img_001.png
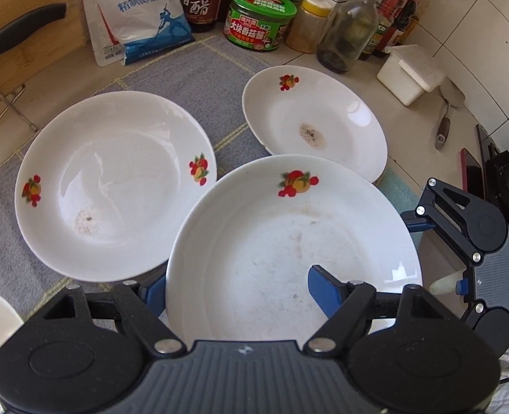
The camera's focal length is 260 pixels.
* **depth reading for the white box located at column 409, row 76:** 37 cm
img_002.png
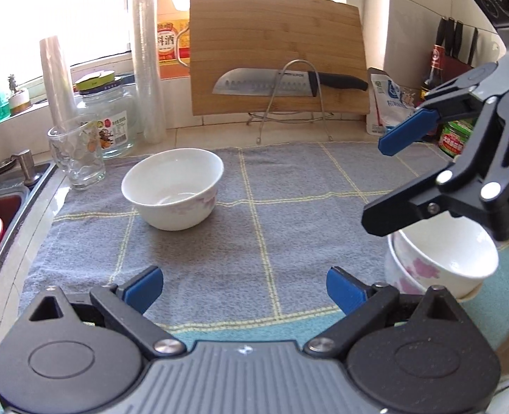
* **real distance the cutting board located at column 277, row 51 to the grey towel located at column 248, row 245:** 36 cm
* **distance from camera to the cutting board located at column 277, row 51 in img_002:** 42 cm
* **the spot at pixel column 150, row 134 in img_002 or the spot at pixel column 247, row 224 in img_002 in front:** the spot at pixel column 247, row 224 in img_002
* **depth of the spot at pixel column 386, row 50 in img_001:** 37 cm
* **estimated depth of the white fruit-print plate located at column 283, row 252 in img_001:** 17 cm
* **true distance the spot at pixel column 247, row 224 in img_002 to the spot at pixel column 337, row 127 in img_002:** 38 cm
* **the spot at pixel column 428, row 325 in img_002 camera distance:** 6 cm
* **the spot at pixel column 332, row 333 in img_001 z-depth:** 7 cm
